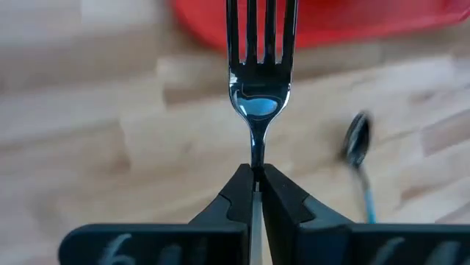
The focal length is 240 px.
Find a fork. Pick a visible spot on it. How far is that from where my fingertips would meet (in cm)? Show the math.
Where the fingertips would meet: pixel (258, 176), depth ~ 11.0 cm
Fork: pixel (260, 80), depth ~ 9.8 cm
Forward = object depth - fingertip depth = 9.8 - 11.0 = -1.2 cm
Right of the fingertips ~ 0.0 cm
Down from the fingertips ~ -4.1 cm
Total distance = sqrt(forward**2 + right**2 + down**2) = sqrt((-1.2)**2 + 0.0**2 + (-4.1)**2) = 4.3 cm
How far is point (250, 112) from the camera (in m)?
0.099
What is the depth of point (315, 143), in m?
0.271
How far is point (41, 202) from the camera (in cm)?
18.0
